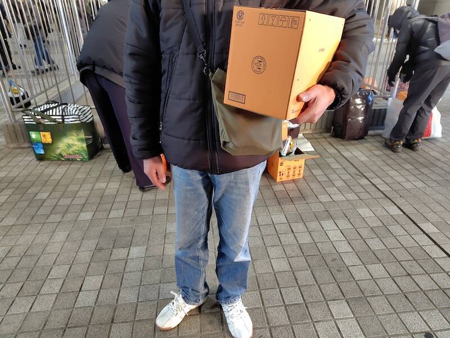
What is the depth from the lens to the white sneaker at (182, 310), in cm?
140.4
